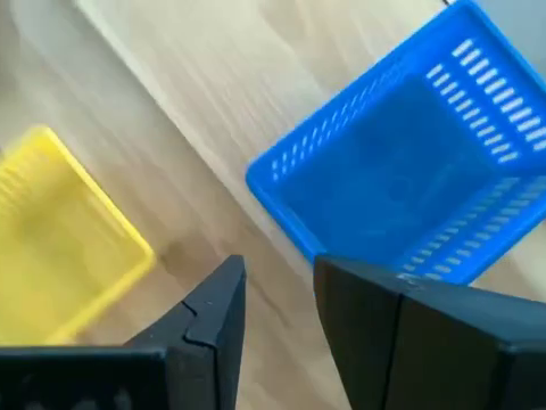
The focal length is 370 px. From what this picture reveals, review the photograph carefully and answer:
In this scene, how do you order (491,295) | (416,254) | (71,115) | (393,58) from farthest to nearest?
(71,115) > (416,254) > (393,58) > (491,295)

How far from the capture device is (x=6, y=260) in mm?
267

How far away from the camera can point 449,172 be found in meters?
0.267

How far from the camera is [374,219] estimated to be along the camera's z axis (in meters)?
0.268

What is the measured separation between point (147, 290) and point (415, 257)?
193 millimetres

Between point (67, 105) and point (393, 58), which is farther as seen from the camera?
point (67, 105)

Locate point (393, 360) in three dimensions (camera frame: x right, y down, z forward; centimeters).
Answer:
(2.0, 2.7, 6.4)

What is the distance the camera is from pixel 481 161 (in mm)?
265

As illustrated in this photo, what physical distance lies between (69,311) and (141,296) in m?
0.056

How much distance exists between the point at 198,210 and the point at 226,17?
0.142m

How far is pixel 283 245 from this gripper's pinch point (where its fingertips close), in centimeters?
18.0

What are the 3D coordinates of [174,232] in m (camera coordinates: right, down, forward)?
(-0.077, 0.022, 0.282)

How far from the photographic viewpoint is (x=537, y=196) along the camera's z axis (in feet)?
0.696

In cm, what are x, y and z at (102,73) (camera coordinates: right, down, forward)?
(-13.8, -10.7, 28.8)

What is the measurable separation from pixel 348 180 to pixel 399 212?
43 millimetres

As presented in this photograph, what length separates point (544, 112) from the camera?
21.5 cm

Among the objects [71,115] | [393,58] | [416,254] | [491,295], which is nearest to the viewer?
[491,295]

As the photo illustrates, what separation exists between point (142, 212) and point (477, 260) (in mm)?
224

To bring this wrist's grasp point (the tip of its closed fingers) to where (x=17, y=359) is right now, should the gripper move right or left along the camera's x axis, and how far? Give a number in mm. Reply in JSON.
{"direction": "left", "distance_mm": 26}

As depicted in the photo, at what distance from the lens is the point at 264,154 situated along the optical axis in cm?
18.3

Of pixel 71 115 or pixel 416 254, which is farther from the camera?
pixel 71 115

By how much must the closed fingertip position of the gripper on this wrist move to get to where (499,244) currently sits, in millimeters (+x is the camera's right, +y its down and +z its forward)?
(109, 0, 80)

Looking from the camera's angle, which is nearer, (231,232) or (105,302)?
(105,302)

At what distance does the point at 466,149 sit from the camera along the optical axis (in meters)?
0.265

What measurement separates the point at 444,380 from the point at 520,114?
0.749ft

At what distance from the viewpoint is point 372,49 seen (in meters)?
0.267

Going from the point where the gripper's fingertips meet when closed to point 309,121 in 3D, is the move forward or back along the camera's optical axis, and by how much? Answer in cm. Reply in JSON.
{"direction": "forward", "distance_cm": 8.7}
